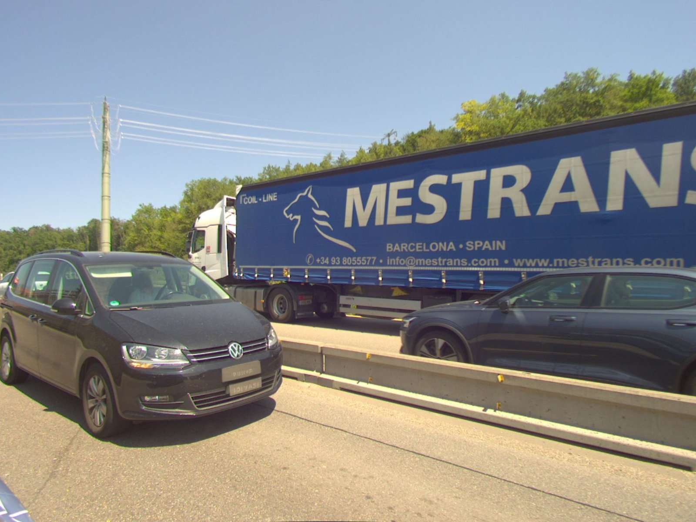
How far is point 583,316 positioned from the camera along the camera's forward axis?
4.56 m

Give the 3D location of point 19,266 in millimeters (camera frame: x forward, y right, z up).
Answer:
(5850, -4593, -75)

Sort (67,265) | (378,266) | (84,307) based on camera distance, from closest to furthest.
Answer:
1. (84,307)
2. (67,265)
3. (378,266)

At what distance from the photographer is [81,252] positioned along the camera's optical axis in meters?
6.07

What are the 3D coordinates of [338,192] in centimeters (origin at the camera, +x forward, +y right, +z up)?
(1079, -26, 167)

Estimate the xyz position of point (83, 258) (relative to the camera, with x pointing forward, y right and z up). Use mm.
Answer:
(5357, -3361, 34)

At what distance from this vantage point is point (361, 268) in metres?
10.3

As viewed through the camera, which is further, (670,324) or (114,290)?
(114,290)

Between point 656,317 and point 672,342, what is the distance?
0.82 ft

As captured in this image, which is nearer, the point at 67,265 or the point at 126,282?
the point at 67,265

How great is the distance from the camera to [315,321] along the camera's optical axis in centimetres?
1115

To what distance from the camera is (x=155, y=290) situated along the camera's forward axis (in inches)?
243

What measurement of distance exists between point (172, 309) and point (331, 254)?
6382 millimetres

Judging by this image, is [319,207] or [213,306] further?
[319,207]

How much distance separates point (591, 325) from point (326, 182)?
767 centimetres

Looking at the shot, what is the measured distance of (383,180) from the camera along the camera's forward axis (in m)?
9.96

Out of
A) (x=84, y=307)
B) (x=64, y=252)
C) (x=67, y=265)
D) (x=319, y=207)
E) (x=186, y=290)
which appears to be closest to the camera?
(x=84, y=307)

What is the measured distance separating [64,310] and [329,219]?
23.0 feet

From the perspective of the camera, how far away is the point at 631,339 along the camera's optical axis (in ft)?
13.9

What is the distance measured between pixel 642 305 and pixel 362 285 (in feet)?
23.4

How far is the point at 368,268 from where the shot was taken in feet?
33.2

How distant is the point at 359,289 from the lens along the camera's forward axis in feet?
40.1

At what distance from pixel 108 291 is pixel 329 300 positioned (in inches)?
231
